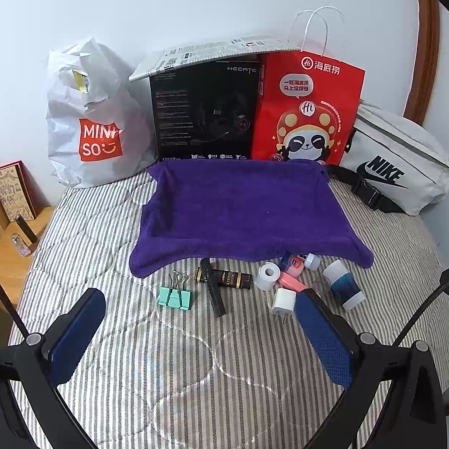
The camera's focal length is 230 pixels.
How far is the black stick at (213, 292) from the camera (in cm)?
30.3
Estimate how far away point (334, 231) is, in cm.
35.4
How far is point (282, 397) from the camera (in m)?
0.200
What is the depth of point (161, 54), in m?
0.365
